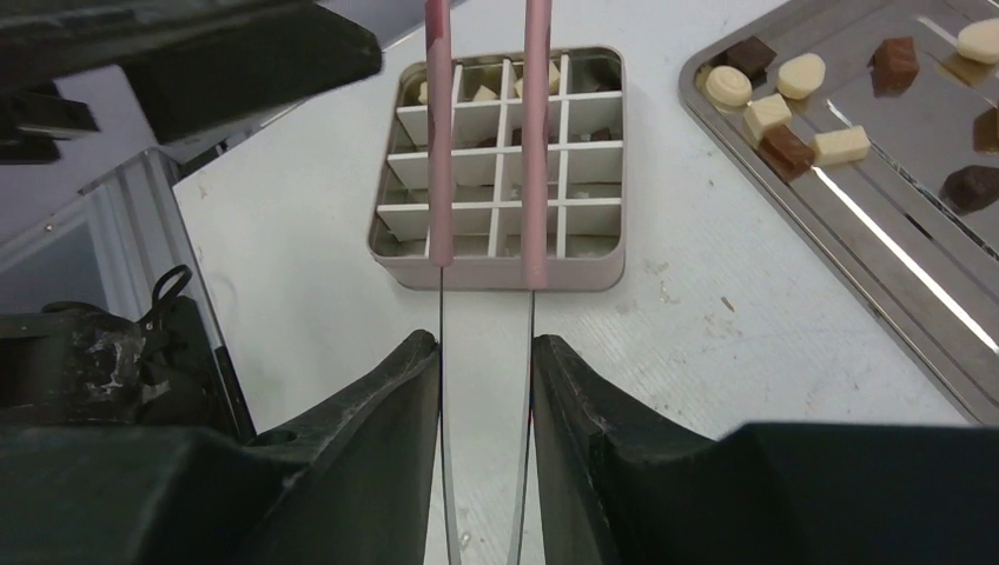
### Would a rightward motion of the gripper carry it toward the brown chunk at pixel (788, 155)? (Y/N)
Y.

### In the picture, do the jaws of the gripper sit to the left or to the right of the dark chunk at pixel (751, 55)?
Left.

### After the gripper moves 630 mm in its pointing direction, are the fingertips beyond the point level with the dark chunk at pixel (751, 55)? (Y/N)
Y.

